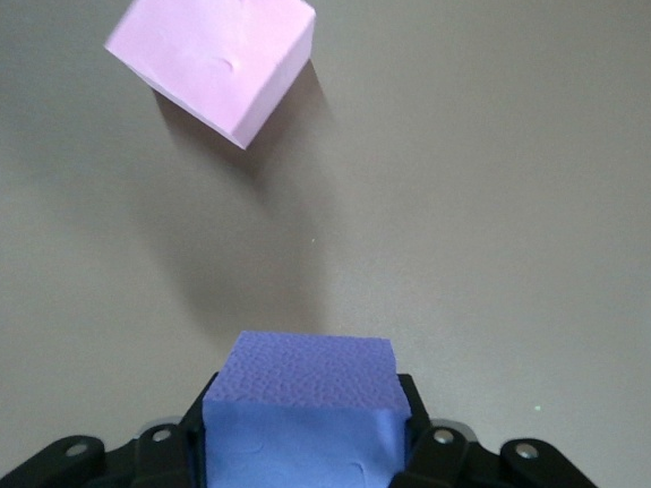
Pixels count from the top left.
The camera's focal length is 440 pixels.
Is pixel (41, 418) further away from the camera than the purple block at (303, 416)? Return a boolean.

true

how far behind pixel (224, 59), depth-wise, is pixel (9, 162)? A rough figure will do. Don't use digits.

five centimetres

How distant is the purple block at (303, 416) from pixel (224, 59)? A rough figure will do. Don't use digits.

fourteen centimetres

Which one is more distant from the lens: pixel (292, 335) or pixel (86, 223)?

pixel (86, 223)

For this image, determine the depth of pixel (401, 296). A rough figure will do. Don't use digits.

twenty-six centimetres

